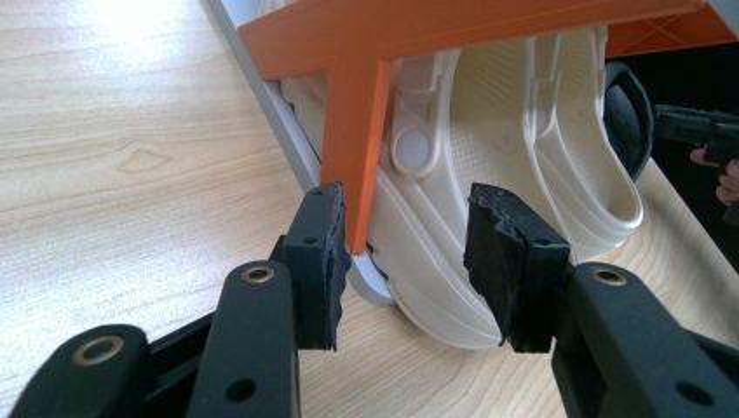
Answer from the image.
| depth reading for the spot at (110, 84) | 6.9 in. |
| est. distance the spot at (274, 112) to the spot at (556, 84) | 6.4 in. |
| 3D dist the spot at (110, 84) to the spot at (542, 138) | 9.2 in. |
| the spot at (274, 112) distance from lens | 8.0 in. |
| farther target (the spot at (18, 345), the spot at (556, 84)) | The spot at (556, 84). |
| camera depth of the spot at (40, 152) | 5.8 in. |
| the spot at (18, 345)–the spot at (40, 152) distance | 2.9 in. |
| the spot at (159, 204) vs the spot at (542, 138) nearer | The spot at (159, 204). |
